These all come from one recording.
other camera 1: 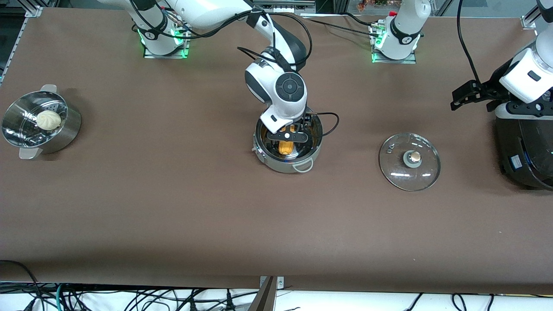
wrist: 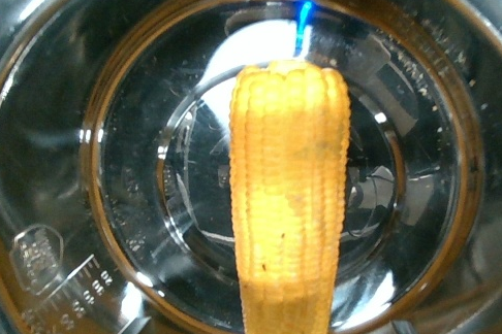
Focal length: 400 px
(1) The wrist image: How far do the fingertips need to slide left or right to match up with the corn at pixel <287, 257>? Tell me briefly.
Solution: Should be 0.2 inches right.
